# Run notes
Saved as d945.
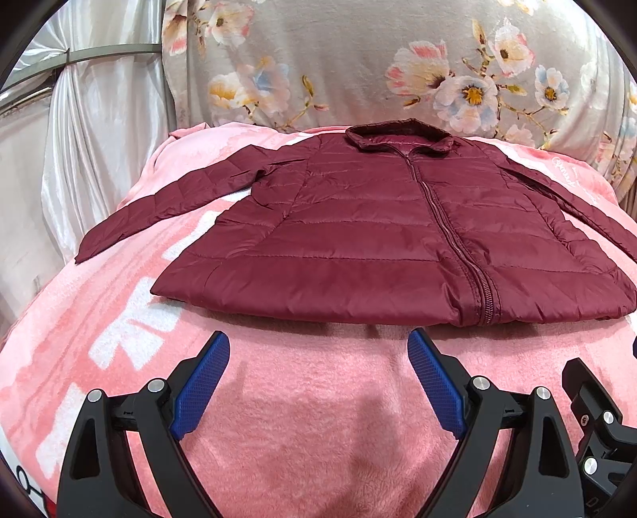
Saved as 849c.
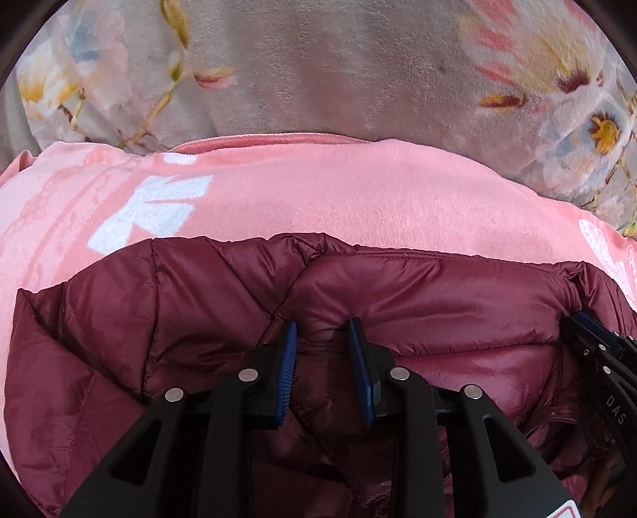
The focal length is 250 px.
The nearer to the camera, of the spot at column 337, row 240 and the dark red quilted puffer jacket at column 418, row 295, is the dark red quilted puffer jacket at column 418, row 295.
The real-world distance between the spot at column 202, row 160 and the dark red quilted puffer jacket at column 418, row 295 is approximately 22.1 cm.
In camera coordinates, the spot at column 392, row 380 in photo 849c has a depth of 7.3 cm.
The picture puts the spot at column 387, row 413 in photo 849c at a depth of 6.3 cm.
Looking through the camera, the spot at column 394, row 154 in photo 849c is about 19.2 cm away.
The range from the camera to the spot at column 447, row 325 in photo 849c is 10.4 cm.
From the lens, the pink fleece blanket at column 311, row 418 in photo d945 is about 11.5 cm away.
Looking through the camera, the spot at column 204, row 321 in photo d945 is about 17.5 cm away.
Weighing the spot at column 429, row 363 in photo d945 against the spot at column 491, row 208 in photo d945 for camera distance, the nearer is the spot at column 429, row 363 in photo d945.
